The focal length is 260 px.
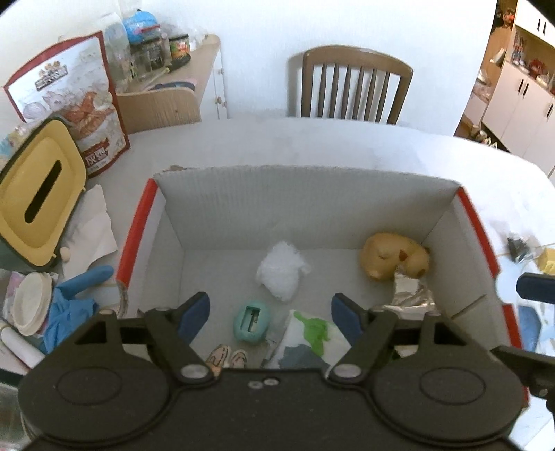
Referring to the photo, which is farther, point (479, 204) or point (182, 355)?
point (479, 204)

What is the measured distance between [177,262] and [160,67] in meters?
0.643

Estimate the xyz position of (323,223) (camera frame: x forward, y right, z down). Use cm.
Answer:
(24.3, 4.7, -1.2)

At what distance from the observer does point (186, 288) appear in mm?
248

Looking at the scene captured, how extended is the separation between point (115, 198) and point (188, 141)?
0.503 feet

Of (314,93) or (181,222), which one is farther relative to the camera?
(314,93)

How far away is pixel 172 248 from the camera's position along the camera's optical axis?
0.762ft

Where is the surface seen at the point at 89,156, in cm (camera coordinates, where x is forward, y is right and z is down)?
(32.4, -29.4, -12.7)

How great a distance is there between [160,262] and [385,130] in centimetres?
44.4

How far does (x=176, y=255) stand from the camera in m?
0.242

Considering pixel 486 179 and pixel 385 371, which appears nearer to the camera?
pixel 385 371

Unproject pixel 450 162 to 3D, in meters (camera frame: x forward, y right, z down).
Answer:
(0.392, 0.334, -0.139)

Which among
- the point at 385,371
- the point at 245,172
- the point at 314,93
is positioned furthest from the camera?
the point at 314,93

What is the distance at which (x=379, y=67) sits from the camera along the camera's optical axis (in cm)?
77.6

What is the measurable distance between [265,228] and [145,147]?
296mm

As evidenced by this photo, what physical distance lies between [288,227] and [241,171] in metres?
0.077

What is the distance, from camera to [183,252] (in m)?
0.264

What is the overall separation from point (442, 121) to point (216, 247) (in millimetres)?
1458

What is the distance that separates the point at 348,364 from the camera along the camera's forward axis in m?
0.061

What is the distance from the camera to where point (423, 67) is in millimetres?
864

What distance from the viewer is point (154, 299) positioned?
0.183 meters

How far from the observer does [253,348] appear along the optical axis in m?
0.212

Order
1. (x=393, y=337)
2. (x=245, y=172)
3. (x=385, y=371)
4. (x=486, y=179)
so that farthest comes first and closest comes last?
(x=486, y=179), (x=245, y=172), (x=393, y=337), (x=385, y=371)
